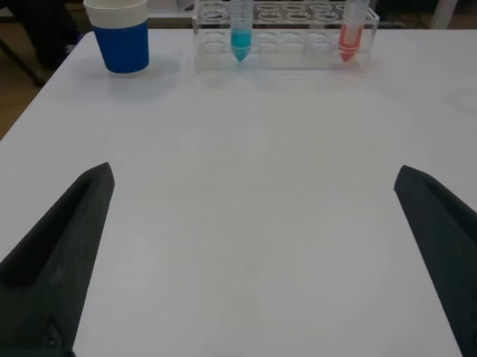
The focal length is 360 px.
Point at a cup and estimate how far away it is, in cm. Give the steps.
Position in the image: (116, 8)
Edges: (95, 33), (146, 31)
Size in pixels = √((146 − 95)² + (33 − 31)²) = 51 px
Real size ≈ 6.3 cm
Distance = focal length × real size / size in pixels = 360 × 6.3 / 51 = 44.5 cm
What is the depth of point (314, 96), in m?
0.452
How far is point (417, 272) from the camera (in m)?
0.264
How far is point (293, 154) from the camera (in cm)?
36.5
